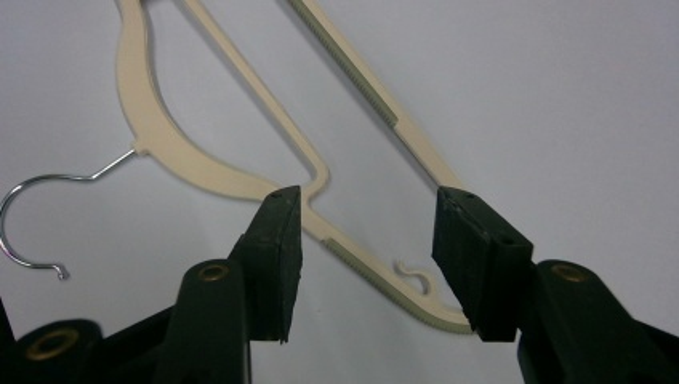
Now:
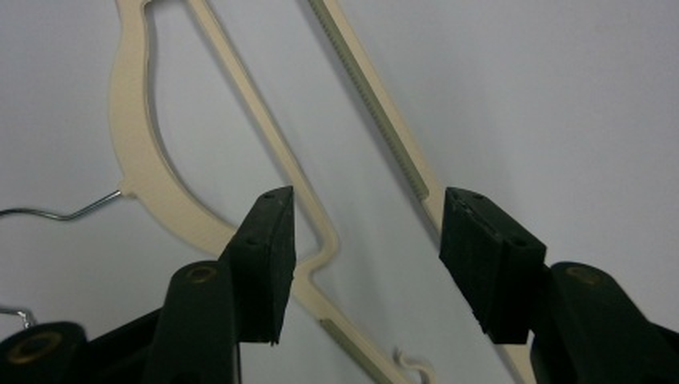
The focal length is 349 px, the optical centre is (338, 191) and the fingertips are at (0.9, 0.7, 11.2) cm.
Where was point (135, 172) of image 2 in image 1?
[146, 132]
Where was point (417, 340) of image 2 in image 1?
[413, 250]
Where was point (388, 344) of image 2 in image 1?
[387, 255]
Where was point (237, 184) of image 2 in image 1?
[237, 135]
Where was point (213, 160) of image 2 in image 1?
[213, 118]
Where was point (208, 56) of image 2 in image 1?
[199, 37]
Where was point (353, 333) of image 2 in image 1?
[354, 248]
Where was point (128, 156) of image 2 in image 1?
[138, 119]
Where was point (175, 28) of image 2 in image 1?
[168, 17]
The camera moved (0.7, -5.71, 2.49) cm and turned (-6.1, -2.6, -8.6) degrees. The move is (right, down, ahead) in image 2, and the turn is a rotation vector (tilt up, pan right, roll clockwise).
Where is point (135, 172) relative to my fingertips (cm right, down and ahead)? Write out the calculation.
In image 1: (146, 132)
Lens distortion: small
Corrected for the turn = (146, 132) rotated by (6.1, 2.6, 8.6) degrees = (175, 68)
Shift in y = 68 - 172 = -104 px
Pixels from centre = 68 - 191 = -123 px
Depth = (focal length · move down - pixels from centre · move ahead) / shift = (349 · (-5.71) - (-123) · 2.49) / (-104) = (-1992.79 - (-306.27)) / (-104) = -1686.52 / (-104) = 16.2 cm
Right of the camera = (x - centre x) · depth / focal length = (135 - 338) · 16.2 / 349 = -9.4 cm
Down from the camera = (y - centre y) · depth / focal length = (172 - 191) · 16.2 / 349 = -0.9 cm
Offset = (right, down, depth) - fingertips = (-9.4, -0.9, 16.2) - (0.9, 0.7, 11.2) = (-10.3, -1.6, 5.0) cm
Is that point where the fingertips would close? no
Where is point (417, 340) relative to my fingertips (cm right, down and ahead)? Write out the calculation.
In image 1: (413, 250)
Lens distortion: small
Corrected for the turn = (413, 250) rotated by (6.1, 2.6, 8.6) degrees = (422, 224)
Shift in y = 224 - 340 = -116 px
Pixels from centre = 224 - 191 = 33 px
Depth = (focal length · move down - pixels from centre · move ahead) / shift = (349 · (-5.71) - 33 · 2.49) / (-116) = (-1992.79 - 82.17) / (-116) = -2074.96 / (-116) = 17.9 cm
Right of the camera = (x - centre x) · depth / focal length = (417 - 338) · 17.9 / 349 = 4.1 cm
Down from the camera = (y - centre y) · depth / focal length = (340 - 191) · 17.9 / 349 = 7.6 cm
Offset = (right, down, depth) - fingertips = (4.1, 7.6, 17.9) - (0.9, 0.7, 11.2) = (3.2, 6.9, 6.7) cm
Is that point where the fingertips would close? no
